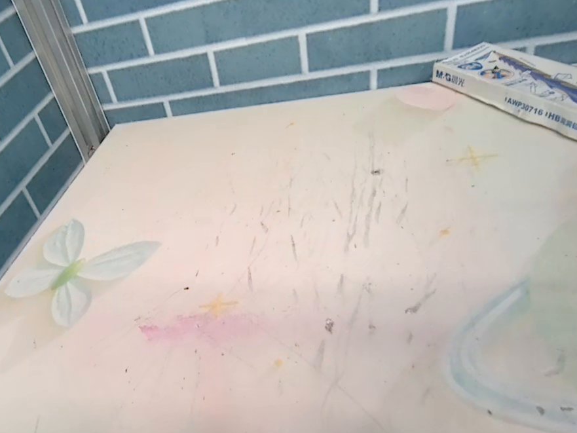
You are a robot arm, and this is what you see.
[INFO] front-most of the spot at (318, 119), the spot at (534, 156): The spot at (534, 156).
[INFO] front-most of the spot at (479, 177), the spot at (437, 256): The spot at (437, 256).
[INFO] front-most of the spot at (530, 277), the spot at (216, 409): The spot at (216, 409).
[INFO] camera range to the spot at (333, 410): 20.2cm.
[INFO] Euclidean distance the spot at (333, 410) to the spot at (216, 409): 5.5cm.
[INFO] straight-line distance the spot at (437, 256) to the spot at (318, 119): 18.1cm.
